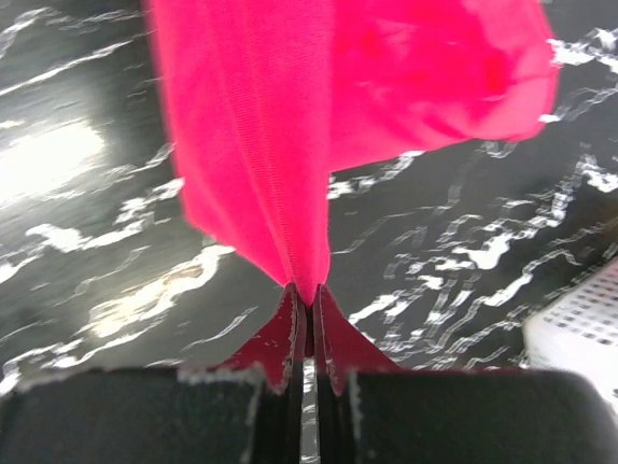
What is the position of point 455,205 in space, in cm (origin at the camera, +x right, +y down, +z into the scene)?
(11.7, -2.1, 33.2)

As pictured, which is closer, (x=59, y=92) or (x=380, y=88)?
(x=59, y=92)

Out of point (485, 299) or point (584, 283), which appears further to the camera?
point (584, 283)

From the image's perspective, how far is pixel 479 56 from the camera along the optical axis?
0.836 ft

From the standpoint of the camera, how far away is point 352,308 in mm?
325

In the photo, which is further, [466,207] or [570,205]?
[570,205]

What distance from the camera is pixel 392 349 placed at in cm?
35.7

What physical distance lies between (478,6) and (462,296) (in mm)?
229

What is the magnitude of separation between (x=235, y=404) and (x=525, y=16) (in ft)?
1.01

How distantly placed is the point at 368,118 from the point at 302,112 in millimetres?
142

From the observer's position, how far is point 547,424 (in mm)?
30

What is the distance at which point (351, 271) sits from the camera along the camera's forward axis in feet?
1.03

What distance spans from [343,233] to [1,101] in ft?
0.68

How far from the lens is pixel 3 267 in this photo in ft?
0.74

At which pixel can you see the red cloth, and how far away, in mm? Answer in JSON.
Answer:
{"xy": [289, 136], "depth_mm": 133}

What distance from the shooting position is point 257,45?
13.2 cm

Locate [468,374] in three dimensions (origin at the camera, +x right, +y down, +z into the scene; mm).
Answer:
(13, 11, 33)

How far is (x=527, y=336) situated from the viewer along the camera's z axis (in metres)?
0.41
